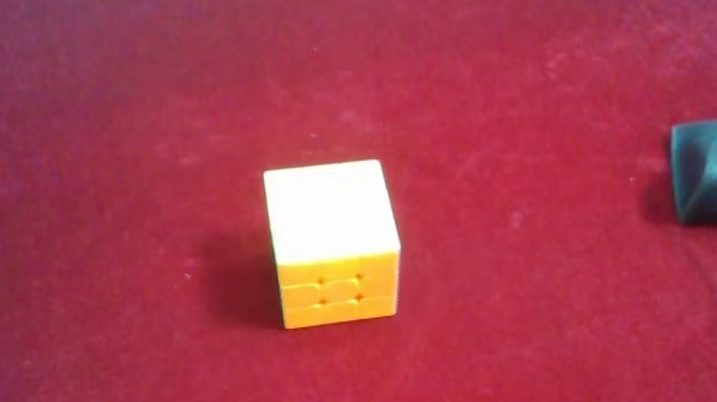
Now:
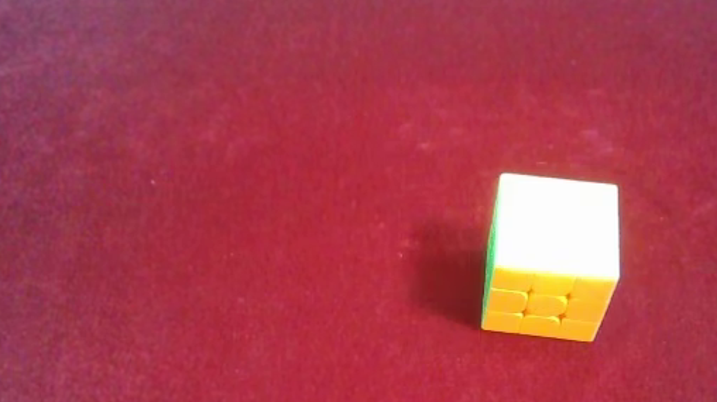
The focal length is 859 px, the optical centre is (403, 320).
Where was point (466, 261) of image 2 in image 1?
[255, 266]
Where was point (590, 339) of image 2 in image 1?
[392, 312]
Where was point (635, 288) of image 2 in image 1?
[422, 253]
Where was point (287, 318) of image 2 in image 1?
[82, 369]
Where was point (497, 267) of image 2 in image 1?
[281, 265]
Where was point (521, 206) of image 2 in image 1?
[291, 200]
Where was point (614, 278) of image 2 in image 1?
[396, 249]
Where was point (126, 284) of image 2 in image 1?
out of view
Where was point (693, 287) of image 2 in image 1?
[475, 239]
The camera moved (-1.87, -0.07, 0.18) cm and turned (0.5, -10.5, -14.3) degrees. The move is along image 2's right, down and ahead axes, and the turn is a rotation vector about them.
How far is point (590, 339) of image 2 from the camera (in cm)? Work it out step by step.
Match in image 1: (392, 312)
Lens distortion: small
With the camera's turn undone = (392, 312) rotated by (-0.5, 10.5, 14.3) degrees = (551, 337)
Disparity in x = 551 - 590 = -39 px
Pixels from centre = 551 - 403 = 148 px
Depth = (focal length · move right - pixels from centre · move ahead) / disparity = (859 · (-1.87) - 148 · 0.18) / (-39) = (-1606.33 - 26.64) / (-39) = -1632.97 / (-39) = 41.9 cm
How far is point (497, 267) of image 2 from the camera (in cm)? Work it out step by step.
Match in image 1: (281, 265)
Lens distortion: small
With the camera's turn undone = (281, 265) rotated by (-0.5, 10.5, 14.3) degrees = (454, 264)
Disparity in x = 454 - 497 = -43 px
Pixels from centre = 454 - 403 = 51 px
Depth = (focal length · move right - pixels from centre · move ahead) / disparity = (859 · (-1.87) - 51 · 0.18) / (-43) = (-1606.33 - 9.18) / (-43) = -1615.51 / (-43) = 37.6 cm
